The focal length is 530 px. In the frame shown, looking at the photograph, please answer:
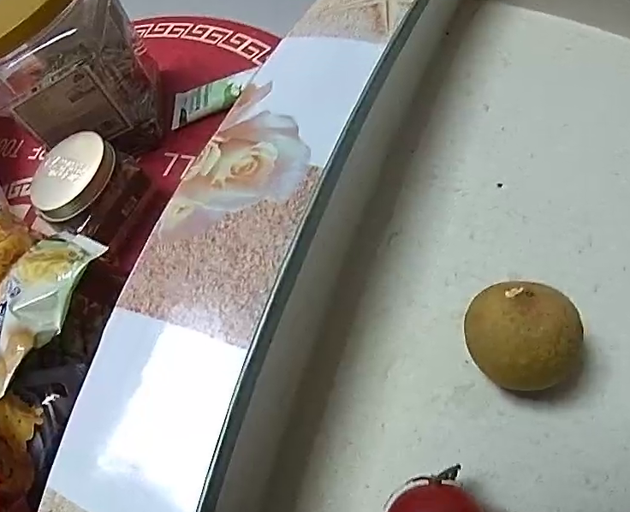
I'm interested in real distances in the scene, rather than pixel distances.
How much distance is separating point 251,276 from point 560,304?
0.291 feet

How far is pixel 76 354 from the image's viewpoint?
0.318 metres

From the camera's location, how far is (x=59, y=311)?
30.1 cm

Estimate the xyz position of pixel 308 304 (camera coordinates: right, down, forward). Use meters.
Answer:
(-0.002, 0.012, 0.127)

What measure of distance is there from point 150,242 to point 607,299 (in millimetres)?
144

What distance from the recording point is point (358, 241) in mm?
148

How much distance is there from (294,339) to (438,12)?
128 mm

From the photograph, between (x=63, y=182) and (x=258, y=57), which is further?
(x=258, y=57)

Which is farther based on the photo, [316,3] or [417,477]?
[316,3]

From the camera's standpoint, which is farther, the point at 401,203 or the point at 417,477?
the point at 401,203

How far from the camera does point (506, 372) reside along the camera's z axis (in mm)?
109

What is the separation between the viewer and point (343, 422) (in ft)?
0.422

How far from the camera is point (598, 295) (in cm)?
13.0

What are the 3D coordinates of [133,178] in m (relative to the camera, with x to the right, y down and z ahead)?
(-0.145, -0.068, 0.404)

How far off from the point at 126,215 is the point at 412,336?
0.328 metres

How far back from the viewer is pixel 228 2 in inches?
21.93

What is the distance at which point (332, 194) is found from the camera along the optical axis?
0.413 ft
